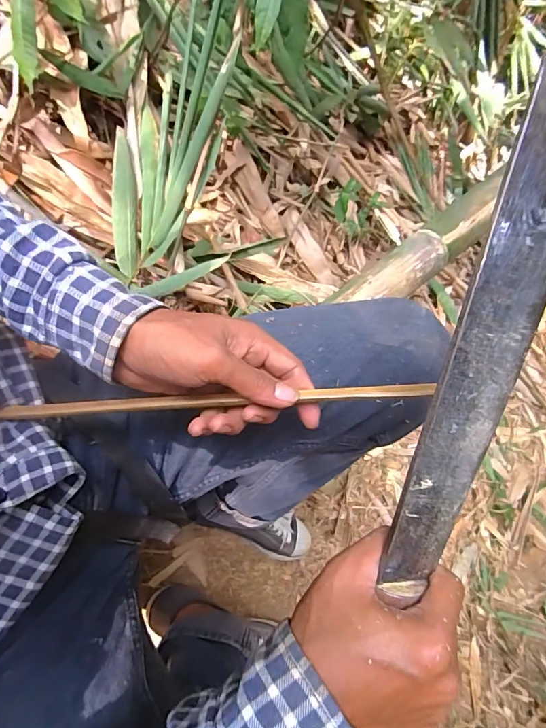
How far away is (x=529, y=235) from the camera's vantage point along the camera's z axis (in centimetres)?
19.4

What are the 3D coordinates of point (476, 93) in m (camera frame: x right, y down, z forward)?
(0.859, -1.123, 1.924)

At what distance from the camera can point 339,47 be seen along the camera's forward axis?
1563mm

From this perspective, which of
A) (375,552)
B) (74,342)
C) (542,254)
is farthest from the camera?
(74,342)

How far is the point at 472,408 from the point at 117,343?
0.200 m

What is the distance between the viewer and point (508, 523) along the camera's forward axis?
3.966 ft

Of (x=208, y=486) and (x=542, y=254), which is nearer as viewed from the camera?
(x=542, y=254)

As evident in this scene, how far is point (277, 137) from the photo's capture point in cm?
99.3

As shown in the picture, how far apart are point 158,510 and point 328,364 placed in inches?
8.28

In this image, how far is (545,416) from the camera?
1.629 meters

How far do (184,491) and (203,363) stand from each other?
0.203 meters

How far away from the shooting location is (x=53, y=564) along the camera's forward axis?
1.010 feet

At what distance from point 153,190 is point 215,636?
0.643 m

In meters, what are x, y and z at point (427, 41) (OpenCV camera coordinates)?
(0.564, -1.156, 1.683)

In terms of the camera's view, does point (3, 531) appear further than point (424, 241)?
No

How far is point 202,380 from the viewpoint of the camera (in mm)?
264

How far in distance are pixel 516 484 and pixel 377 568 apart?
1.314 meters

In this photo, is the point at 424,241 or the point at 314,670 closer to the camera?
the point at 314,670

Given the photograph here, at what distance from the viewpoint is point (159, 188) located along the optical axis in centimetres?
71.0

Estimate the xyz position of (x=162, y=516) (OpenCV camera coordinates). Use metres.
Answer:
(-0.107, 0.150, 0.410)

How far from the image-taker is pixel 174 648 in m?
0.490

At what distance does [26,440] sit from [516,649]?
1.178 meters

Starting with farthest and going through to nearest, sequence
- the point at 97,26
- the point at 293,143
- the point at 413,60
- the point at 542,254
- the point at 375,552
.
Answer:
the point at 413,60 > the point at 293,143 > the point at 97,26 > the point at 375,552 > the point at 542,254
